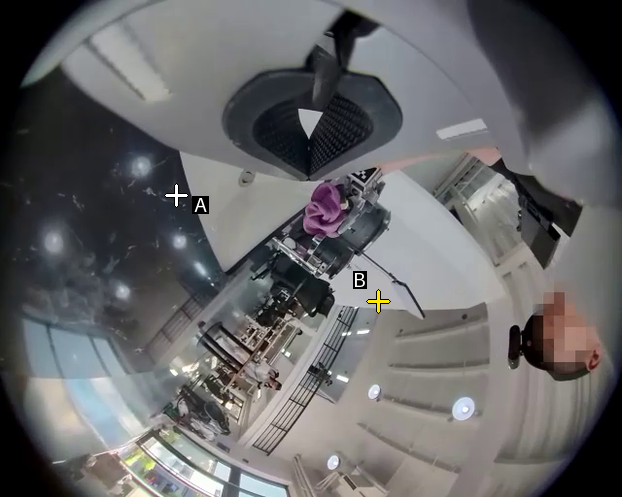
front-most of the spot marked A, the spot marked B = spot marked A
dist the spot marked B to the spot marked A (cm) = 366
